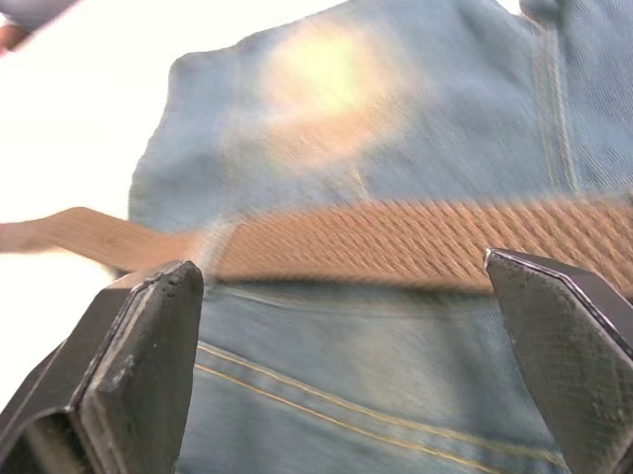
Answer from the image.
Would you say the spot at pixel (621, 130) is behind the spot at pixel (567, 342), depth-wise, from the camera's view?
Yes.
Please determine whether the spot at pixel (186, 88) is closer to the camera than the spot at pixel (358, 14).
No.
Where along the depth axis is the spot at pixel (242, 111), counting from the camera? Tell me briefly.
Depth: 0.285 m.
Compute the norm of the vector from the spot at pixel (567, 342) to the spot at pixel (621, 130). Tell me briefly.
My estimate is 0.119 m.
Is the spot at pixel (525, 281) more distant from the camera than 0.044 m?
Yes.
